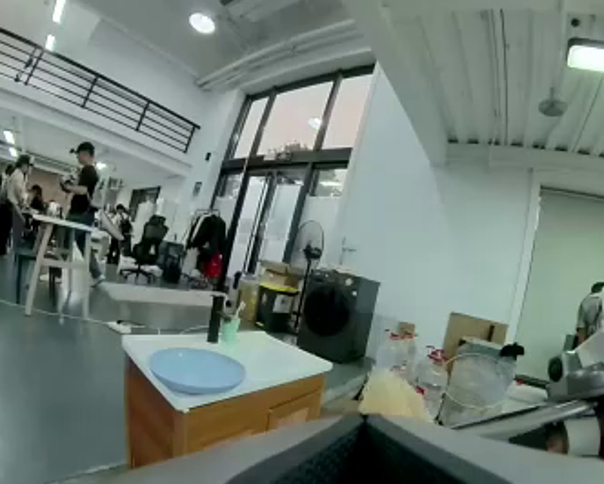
farther object (the spot at pixel (381, 288) | the spot at pixel (379, 119))	the spot at pixel (379, 119)
camera-to-spot at pixel (319, 332) distance	252 centimetres
depth difference (the spot at pixel (304, 228) farther than the spot at pixel (472, 279))	144 centimetres
depth at the spot at pixel (495, 270)	228 centimetres
the spot at pixel (508, 208) observed depth	232 centimetres
